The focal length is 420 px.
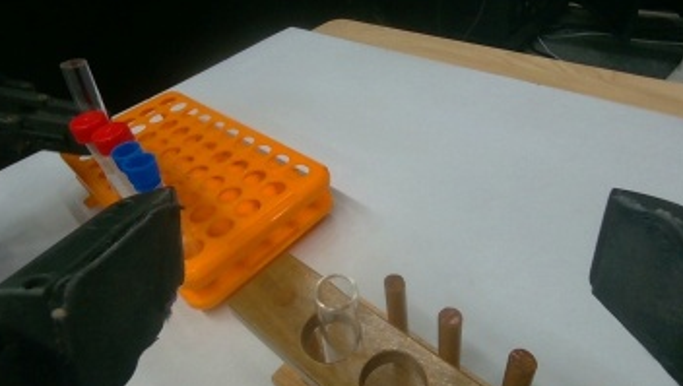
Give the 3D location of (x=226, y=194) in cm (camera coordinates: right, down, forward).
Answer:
(-8.2, 0.1, 29.8)

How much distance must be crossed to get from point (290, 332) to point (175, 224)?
0.309 ft

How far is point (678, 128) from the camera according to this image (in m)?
0.34

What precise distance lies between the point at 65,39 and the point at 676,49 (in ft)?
6.50

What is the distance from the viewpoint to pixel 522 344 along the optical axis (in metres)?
0.23

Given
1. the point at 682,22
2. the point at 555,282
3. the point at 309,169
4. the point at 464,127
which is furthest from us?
the point at 682,22

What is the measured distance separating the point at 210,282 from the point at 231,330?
3.5 centimetres

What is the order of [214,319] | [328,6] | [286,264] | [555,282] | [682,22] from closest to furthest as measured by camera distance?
[286,264] → [555,282] → [214,319] → [328,6] → [682,22]

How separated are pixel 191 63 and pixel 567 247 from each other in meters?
1.04

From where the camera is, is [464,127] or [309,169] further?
[464,127]

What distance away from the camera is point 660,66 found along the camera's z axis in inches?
59.09

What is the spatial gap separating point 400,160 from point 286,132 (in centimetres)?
12.8

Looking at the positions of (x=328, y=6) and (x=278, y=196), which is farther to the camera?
(x=328, y=6)

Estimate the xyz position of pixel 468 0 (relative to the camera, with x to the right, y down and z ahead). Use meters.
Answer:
(0.445, -0.673, 1.449)

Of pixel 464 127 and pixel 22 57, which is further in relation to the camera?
pixel 22 57

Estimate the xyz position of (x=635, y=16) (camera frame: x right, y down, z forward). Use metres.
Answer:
(0.995, -0.598, 1.396)

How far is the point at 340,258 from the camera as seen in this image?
0.29m

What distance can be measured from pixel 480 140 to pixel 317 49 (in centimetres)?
29.9

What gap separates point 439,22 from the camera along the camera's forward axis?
5.070 ft

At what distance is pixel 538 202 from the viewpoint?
304 mm

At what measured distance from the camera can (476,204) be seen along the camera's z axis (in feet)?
1.03

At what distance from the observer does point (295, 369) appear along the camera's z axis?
157mm

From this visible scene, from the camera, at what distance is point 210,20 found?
1.09 metres
